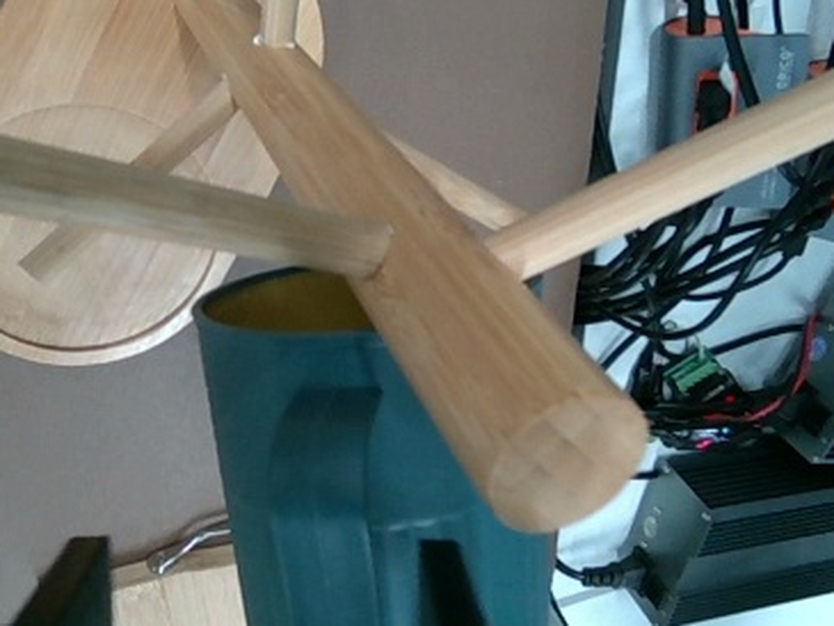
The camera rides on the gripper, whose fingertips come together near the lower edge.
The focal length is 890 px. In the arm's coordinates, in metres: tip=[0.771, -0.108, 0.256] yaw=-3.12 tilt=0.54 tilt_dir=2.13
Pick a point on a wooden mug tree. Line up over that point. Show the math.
Wooden mug tree: pixel (542, 430)
Spot straight below the gripper: (229, 511)
Offset right in the image ≈ 0.033 m
Offset up in the image ≈ 0.061 m
Image right, in the arm's axes = (cos(yaw), sin(yaw)) = (cos(-3.12), sin(-3.12)) = (-1.000, -0.022)
Image up, in the arm's axes = (-sin(yaw), cos(yaw)) = (0.022, -1.000)
Move = offset right × image right + offset up × image up = 0.033 × (-1.000, -0.022) + 0.061 × (0.022, -1.000) = (-0.032, -0.062) m
Goal = tip + move = (0.771, -0.108) + (-0.032, -0.062) = (0.739, -0.170) m
Distance to move = √((-0.032)² + (-0.062)²) = 0.070 m
Lined up before the move (within 0.02 m)? 0.070 ≥ 0.02, so no
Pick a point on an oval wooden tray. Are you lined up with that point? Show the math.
Oval wooden tray: pixel (90, 65)
Spot straight below the gripper: (229, 511)
Offset right in the image ≈ -0.004 m
Offset up in the image ≈ 0.033 m
Image right, in the arm's axes = (cos(yaw), sin(yaw)) = (cos(-3.12), sin(-3.12)) = (-1.000, -0.022)
Image up, in the arm's axes = (-sin(yaw), cos(yaw)) = (0.022, -1.000)
Move = offset right × image right + offset up × image up = -0.004 × (-1.000, -0.022) + 0.033 × (0.022, -1.000) = (0.005, -0.033) m
Goal = tip + move = (0.771, -0.108) + (0.005, -0.033) = (0.776, -0.141) m
Distance to move = √(0.005² + (-0.033)²) = 0.033 m
Lined up (within 0.02 m)? 0.033 ≥ 0.02, so no
